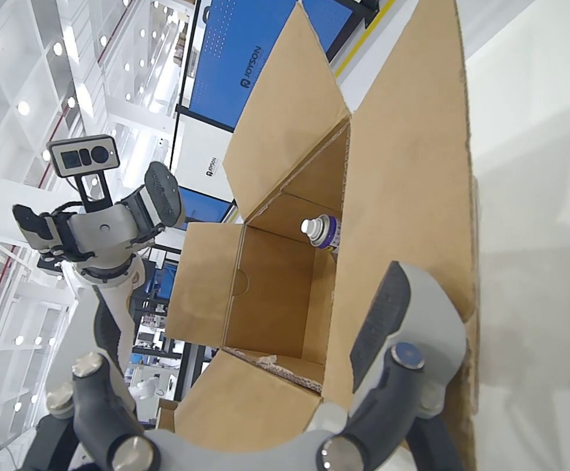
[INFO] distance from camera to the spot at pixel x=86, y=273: 11.4 inches
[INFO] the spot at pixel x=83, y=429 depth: 2.2 inches
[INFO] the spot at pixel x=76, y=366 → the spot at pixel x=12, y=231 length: 172.8 inches
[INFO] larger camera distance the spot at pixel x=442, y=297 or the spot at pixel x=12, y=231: the spot at pixel x=12, y=231
